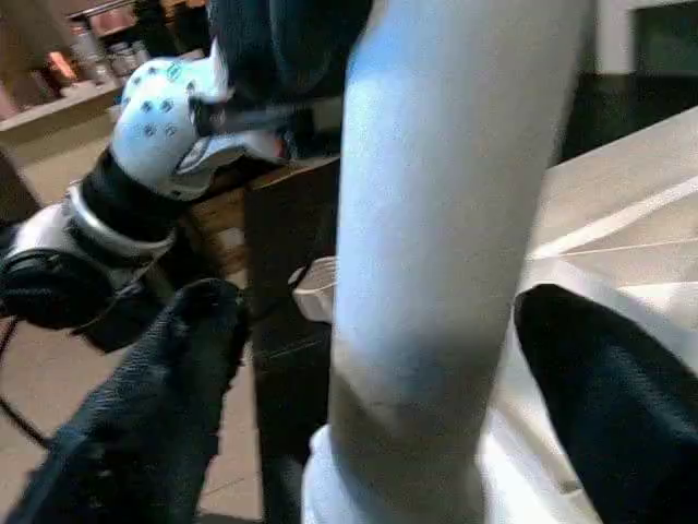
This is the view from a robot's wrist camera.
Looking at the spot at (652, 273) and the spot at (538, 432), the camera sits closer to the spot at (538, 432).
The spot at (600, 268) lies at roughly 32.2 centimetres from the camera.
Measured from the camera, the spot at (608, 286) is 31.1 centimetres away.
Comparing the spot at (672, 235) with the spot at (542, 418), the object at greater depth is the spot at (672, 235).
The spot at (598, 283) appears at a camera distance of 31.4 centimetres.
